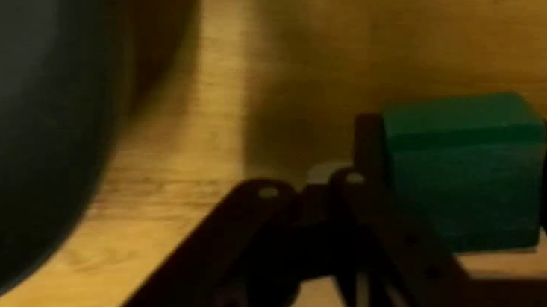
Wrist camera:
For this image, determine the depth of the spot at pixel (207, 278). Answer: 94 mm from the camera.
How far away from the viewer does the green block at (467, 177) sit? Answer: 136 mm.
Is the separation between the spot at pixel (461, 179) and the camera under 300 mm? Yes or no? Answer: Yes
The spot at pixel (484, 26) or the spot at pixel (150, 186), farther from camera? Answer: That would be the spot at pixel (150, 186).
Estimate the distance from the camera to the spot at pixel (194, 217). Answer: It's about 210 mm away.
